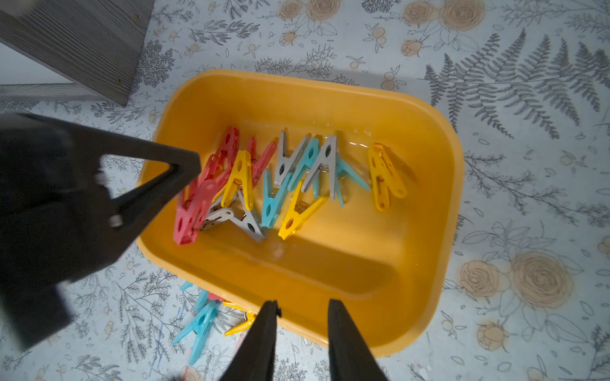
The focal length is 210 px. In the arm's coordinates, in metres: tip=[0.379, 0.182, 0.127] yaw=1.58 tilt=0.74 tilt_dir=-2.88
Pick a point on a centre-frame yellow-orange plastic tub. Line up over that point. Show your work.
Centre-frame yellow-orange plastic tub: at (365, 257)
Going straight down, the gripper lands at: (329, 279)
Error right in the image ~ 0.033 m
Error up in the image ~ 0.019 m
Image right, in the arm's axes = (cos(yaw), sin(yaw)) = (cos(1.58), sin(1.58)) = (-0.009, 1.000)
Image up, in the arm's axes = (-sin(yaw), cos(yaw)) = (-1.000, -0.009)
Move = error right * image right + error up * image up = 0.033 * (-0.009, 1.000) + 0.019 * (-1.000, -0.009) = (-0.019, 0.033) m
Target = tip + move = (0.379, 0.182) + (-0.019, 0.033) = (0.360, 0.215) m
Distance to move = sqrt((-0.019)**2 + 0.033**2) = 0.038 m
Already lined up (within 0.02 m)? 0.038 >= 0.02, so no
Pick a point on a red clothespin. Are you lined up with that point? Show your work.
Red clothespin: at (227, 150)
Going straight down, the gripper lands at: (329, 279)
Error right in the image ~ -0.108 m
Error up in the image ~ 0.124 m
Image right, in the arm's axes = (cos(yaw), sin(yaw)) = (cos(1.58), sin(1.58)) = (-0.009, 1.000)
Image up, in the arm's axes = (-sin(yaw), cos(yaw)) = (-1.000, -0.009)
Move = error right * image right + error up * image up = -0.108 * (-0.009, 1.000) + 0.124 * (-1.000, -0.009) = (-0.123, -0.109) m
Target = tip + move = (0.379, 0.182) + (-0.123, -0.109) = (0.256, 0.073) m
Distance to move = sqrt((-0.123)**2 + (-0.109)**2) = 0.164 m
Lined up (within 0.02 m)? 0.164 >= 0.02, so no
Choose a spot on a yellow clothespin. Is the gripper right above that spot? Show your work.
Yellow clothespin: at (384, 176)
Going straight down, the gripper lands at: (329, 279)
Error right in the image ~ 0.053 m
Error up in the image ~ 0.085 m
Image right, in the arm's axes = (cos(yaw), sin(yaw)) = (cos(1.58), sin(1.58)) = (-0.009, 1.000)
Image up, in the arm's axes = (-sin(yaw), cos(yaw)) = (-1.000, -0.009)
Move = error right * image right + error up * image up = 0.053 * (-0.009, 1.000) + 0.085 * (-1.000, -0.009) = (-0.085, 0.052) m
Target = tip + move = (0.379, 0.182) + (-0.085, 0.052) = (0.294, 0.234) m
Distance to move = sqrt((-0.085)**2 + 0.052**2) = 0.100 m
Lined up (within 0.02 m)? 0.100 >= 0.02, so no
